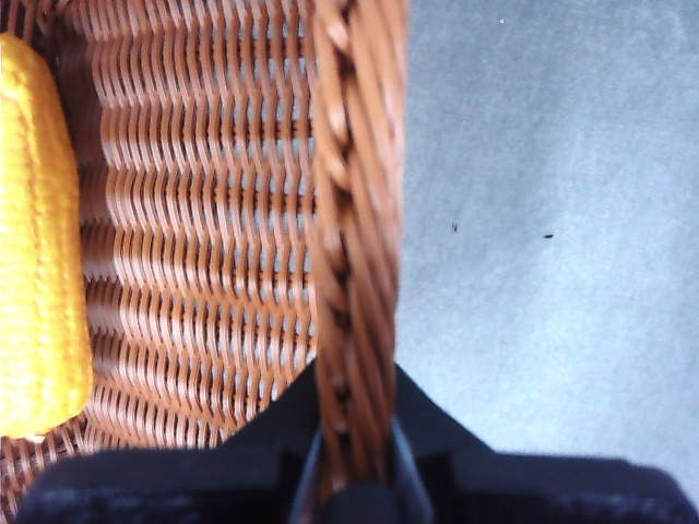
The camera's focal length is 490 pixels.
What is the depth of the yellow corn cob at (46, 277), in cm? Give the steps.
Real span ~ 15.6 cm
Edges: (46, 66), (46, 433)
Span in the image = 433 - 66 = 367 px
Depth = focal length * real span / span in the image = 490 * 15.6 / 367 = 20.8 cm
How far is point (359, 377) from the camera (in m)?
0.091
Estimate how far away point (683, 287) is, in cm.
29.3
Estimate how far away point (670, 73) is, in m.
0.268
